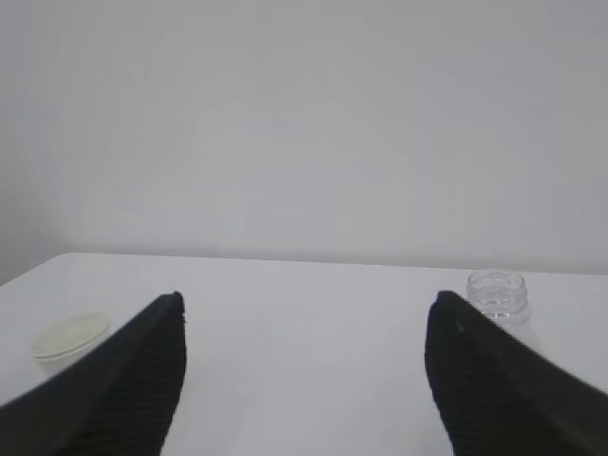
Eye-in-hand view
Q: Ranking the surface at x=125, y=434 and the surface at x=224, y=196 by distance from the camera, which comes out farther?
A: the surface at x=224, y=196
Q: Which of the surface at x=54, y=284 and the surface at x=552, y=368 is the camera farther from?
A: the surface at x=54, y=284
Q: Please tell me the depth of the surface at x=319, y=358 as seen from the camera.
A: 46.9 centimetres
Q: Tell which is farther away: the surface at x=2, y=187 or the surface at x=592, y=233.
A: the surface at x=2, y=187
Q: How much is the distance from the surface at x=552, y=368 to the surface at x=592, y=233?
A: 53.5 centimetres
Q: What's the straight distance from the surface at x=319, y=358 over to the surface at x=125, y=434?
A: 40.2 centimetres
